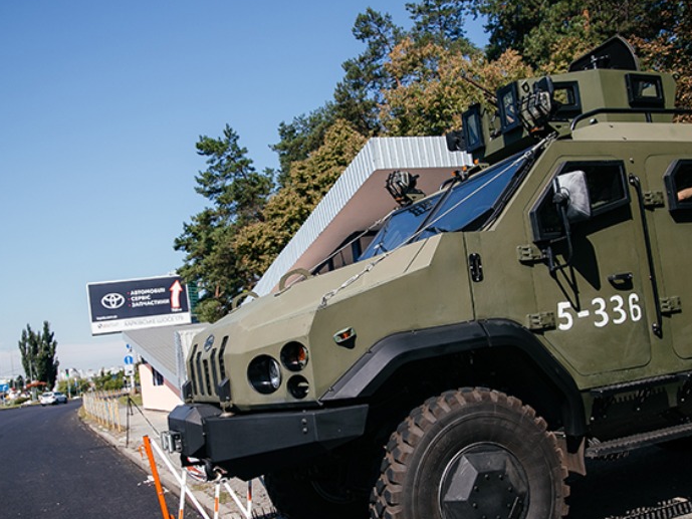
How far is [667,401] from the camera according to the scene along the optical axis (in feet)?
15.9

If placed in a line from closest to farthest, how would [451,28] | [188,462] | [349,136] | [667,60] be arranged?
1. [188,462]
2. [667,60]
3. [349,136]
4. [451,28]

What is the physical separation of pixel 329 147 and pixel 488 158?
24081 mm

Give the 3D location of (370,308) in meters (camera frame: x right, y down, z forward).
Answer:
(0.13, 0.27, 4.10)

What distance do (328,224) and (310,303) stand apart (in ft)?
42.2

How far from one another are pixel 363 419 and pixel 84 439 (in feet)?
65.4

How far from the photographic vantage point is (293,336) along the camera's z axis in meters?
4.06

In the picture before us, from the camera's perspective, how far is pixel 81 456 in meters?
16.6

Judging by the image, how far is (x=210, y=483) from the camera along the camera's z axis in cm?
939

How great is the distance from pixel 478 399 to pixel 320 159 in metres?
25.9

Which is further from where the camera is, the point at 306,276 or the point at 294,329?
the point at 306,276

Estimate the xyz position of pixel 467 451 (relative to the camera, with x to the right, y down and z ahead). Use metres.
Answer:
(0.67, 1.07, 4.09)

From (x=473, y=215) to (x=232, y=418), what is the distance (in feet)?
6.52

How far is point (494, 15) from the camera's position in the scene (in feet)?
113

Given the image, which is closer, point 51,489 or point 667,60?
point 51,489

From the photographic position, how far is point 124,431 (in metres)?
21.2

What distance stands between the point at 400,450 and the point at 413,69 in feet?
98.1

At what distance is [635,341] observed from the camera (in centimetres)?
473

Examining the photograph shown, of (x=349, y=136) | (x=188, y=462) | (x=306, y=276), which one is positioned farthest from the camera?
(x=349, y=136)

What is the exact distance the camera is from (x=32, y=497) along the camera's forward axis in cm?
1106

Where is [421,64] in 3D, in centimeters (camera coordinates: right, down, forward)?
(322, -834, 3192)

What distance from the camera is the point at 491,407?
417 cm

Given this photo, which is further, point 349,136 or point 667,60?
point 349,136
